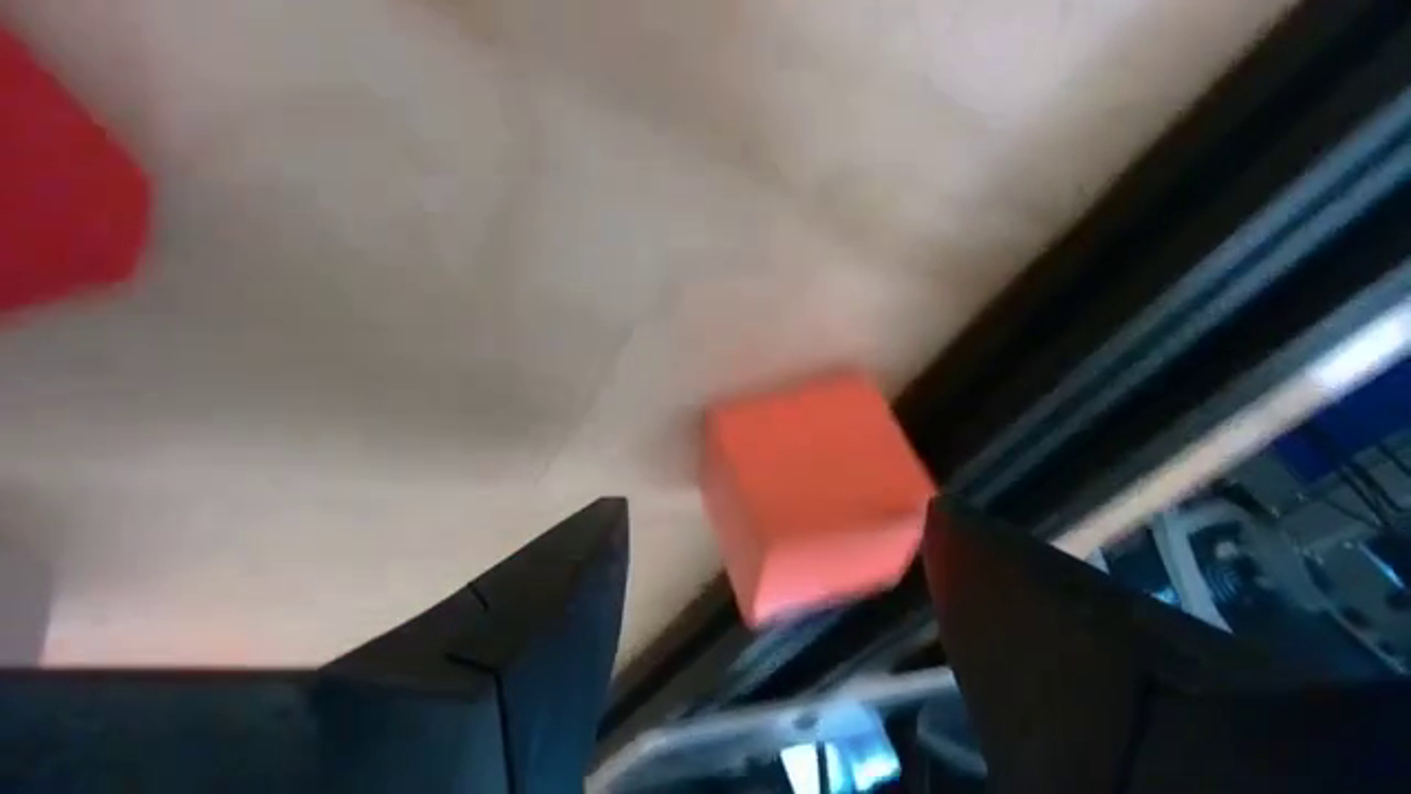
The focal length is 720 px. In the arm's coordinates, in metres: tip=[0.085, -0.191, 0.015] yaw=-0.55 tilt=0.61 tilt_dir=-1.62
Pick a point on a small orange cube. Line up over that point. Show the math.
Small orange cube: at (812, 490)
Spot straight below the gripper: (761, 487)
Gap right in the picture ≈ 0.008 m
Gap up in the picture ≈ -0.004 m
Picture right, in the arm's axes = (cos(yaw), sin(yaw)) = (cos(-0.55), sin(-0.55)) = (0.853, -0.523)
Picture up, in the arm's axes = (-sin(yaw), cos(yaw)) = (0.523, 0.853)
Move = gap right × picture right + gap up × picture up = 0.008 × (0.853, -0.523) + (-0.004) × (0.523, 0.853) = (0.005, -0.008) m
New position = tip + move = (0.085, -0.191) + (0.005, -0.008) = (0.090, -0.199) m
Length of the move = √(0.005² + (-0.008)²) = 0.009 m
Lined up to begin with (within 0.02 m)? 0.009 < 0.02, so yes
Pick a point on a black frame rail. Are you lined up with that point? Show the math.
Black frame rail: at (1147, 287)
Spot straight below the gripper: (761, 487)
Gap right in the picture ≈ 0.062 m
Gap up in the picture ≈ 0.024 m
Picture right, in the arm's axes = (cos(yaw), sin(yaw)) = (cos(-0.55), sin(-0.55)) = (0.853, -0.523)
Picture up, in the arm's axes = (-sin(yaw), cos(yaw)) = (0.523, 0.853)
Move = gap right × picture right + gap up × picture up = 0.062 × (0.853, -0.523) + 0.024 × (0.523, 0.853) = (0.065, -0.012) m
New position = tip + move = (0.085, -0.191) + (0.065, -0.012) = (0.150, -0.203) m
Length of the move = √(0.065² + (-0.012)²) = 0.066 m
Lined up (within 0.02 m)? 0.066 ≥ 0.02, so no
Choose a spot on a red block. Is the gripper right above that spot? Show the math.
Red block: at (62, 188)
Spot straight below the gripper: (761, 487)
Gap right in the picture ≈ -0.061 m
Gap up in the picture ≈ 0.063 m
Picture right, in the arm's axes = (cos(yaw), sin(yaw)) = (cos(-0.55), sin(-0.55)) = (0.853, -0.523)
Picture up, in the arm's axes = (-sin(yaw), cos(yaw)) = (0.523, 0.853)
Move = gap right × picture right + gap up × picture up = -0.061 × (0.853, -0.523) + 0.063 × (0.523, 0.853) = (-0.019, 0.086) m
New position = tip + move = (0.085, -0.191) + (-0.019, 0.086) = (0.066, -0.105) m
Length of the move = √((-0.019)² + 0.086²) = 0.088 m
Lined up (within 0.02 m)? 0.088 ≥ 0.02, so no
